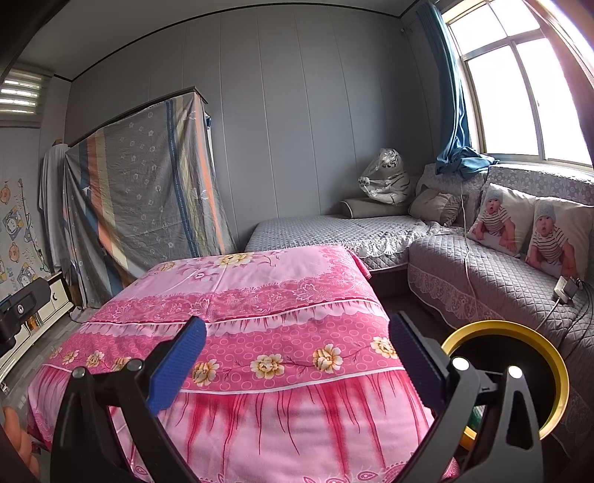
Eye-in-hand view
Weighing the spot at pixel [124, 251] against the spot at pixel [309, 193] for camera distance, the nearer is the spot at pixel [124, 251].
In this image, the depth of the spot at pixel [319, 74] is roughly 168 centimetres.
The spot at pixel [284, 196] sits 201 centimetres from the camera.
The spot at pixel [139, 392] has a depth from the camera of 5 centimetres.
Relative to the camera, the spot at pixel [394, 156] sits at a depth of 170 centimetres.
